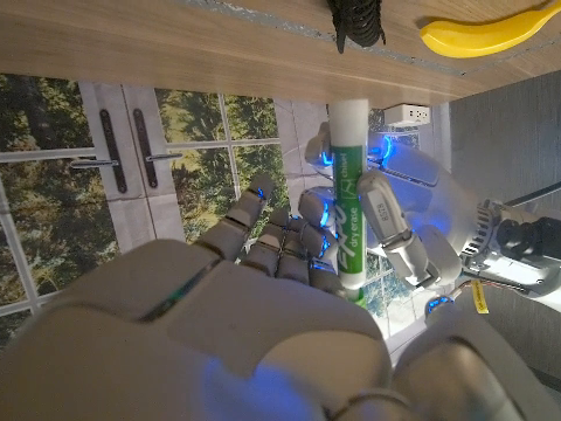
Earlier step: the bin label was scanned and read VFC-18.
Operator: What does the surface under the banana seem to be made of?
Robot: It seems to be made of wood or a wood-look laminate.
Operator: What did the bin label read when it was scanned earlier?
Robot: The bin label read VFC-18.
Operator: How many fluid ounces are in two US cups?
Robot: 16 fluid ounces
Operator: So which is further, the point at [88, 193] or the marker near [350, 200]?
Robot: the point at [88, 193]
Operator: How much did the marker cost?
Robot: Can't tell from the photo.
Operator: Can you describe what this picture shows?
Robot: Robotic hands with glowing blue lights are around a green and white dry erase marker, near a wood-look surface with a yellow banana and a black object on it, with a backdrop of windowed doors and greenery.
